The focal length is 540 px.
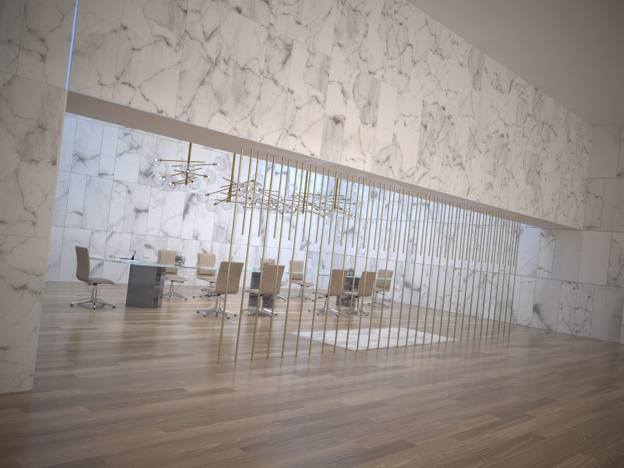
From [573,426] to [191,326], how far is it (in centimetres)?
535

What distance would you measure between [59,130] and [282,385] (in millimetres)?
3127

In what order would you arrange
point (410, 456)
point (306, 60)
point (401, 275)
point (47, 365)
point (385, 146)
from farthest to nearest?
point (401, 275), point (385, 146), point (306, 60), point (47, 365), point (410, 456)

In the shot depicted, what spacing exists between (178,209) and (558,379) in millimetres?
10134

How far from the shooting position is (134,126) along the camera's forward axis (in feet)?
19.1

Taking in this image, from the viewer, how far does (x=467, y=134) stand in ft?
29.4

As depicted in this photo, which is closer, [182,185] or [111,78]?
[111,78]

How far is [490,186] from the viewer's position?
9603 mm

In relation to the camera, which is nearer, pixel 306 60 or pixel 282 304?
pixel 306 60

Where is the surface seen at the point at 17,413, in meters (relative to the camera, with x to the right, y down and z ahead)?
(-2.12, 1.29, 3.88)

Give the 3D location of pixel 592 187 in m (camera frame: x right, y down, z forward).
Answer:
(6.65, -1.09, 12.84)

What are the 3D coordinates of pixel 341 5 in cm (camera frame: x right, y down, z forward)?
(37, -283, 670)

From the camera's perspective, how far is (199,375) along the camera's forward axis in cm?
548

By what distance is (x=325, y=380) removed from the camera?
19.1ft

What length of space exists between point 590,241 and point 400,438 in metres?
10.4

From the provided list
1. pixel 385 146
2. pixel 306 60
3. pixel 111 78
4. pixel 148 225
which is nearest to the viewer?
pixel 111 78

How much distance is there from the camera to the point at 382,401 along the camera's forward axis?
207 inches

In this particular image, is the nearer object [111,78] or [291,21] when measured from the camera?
[111,78]

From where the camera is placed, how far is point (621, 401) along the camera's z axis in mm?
6369

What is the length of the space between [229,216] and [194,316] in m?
6.43

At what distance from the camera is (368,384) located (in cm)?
587

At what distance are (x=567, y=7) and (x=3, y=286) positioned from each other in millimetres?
7477

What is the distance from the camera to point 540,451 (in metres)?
4.28
